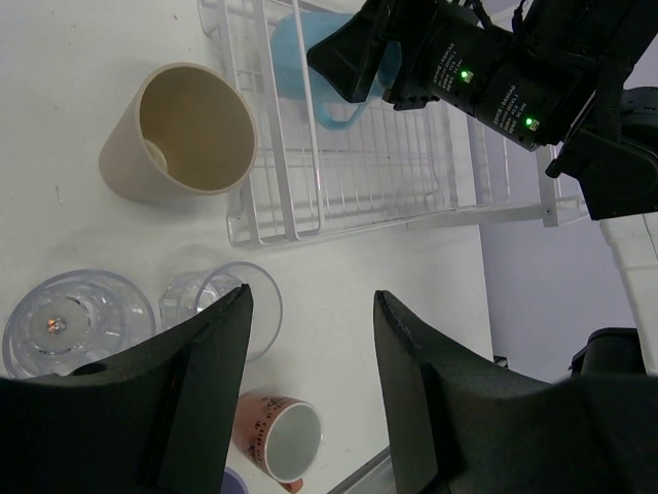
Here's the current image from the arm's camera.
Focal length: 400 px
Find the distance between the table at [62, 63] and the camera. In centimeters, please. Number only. 32.3
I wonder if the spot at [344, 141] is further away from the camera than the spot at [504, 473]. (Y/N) Y
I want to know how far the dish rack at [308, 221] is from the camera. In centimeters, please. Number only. 50.3
